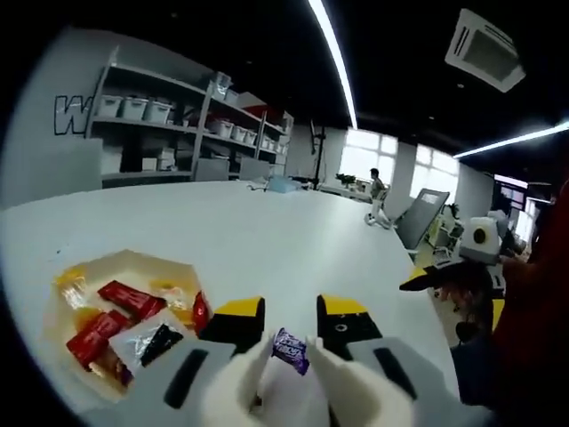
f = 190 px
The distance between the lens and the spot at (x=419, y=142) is 14.6 feet.
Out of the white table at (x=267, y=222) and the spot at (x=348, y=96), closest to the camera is the white table at (x=267, y=222).
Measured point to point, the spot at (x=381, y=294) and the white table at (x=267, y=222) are 1.2 feet apart.
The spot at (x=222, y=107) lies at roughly 8.1 feet from the camera.
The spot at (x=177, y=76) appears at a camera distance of 6.2 feet.
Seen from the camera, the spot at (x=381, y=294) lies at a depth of 0.9 feet.
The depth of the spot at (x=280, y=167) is 15.8 feet.
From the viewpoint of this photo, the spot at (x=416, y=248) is 2.4 feet away.
